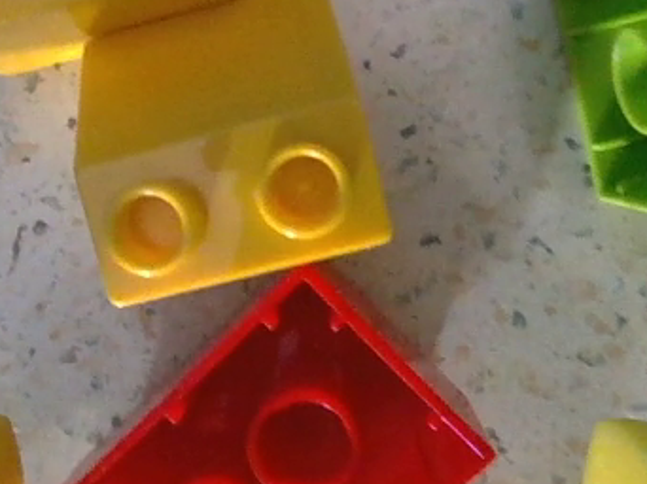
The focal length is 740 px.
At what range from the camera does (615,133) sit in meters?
0.100

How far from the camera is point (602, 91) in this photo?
10.0 centimetres

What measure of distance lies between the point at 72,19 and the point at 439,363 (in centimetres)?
6.8

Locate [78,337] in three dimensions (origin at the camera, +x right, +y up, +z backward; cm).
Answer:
(-3.6, -1.4, -10.9)

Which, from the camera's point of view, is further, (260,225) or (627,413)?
(627,413)

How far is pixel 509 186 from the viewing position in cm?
10.5

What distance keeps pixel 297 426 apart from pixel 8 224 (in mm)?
53

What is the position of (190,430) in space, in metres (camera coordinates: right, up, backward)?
(-0.016, -0.023, -0.090)

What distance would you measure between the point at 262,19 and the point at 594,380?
7.0 centimetres

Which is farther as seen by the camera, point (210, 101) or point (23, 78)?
point (23, 78)

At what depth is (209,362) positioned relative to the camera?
0.085 m

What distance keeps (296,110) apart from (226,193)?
0.011 m

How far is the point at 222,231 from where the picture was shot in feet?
0.249

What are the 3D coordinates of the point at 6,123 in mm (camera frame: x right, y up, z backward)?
(-46, 17, -104)

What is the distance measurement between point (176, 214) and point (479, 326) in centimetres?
5.2

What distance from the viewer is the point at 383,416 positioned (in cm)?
8.9

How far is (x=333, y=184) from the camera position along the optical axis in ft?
0.243

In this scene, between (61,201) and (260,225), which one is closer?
(260,225)

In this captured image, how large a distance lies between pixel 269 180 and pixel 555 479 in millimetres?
68

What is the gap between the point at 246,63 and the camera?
0.081 meters

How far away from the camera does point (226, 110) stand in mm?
77
